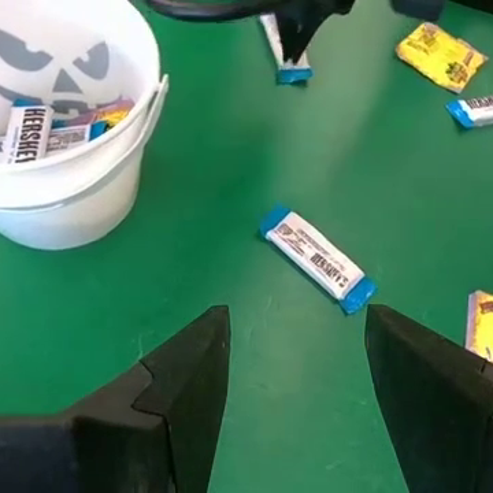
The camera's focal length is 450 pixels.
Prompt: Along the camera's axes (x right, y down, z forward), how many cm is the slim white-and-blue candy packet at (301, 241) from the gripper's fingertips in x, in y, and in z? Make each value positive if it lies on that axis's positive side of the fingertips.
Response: (1.8, -2.5, 21.6)

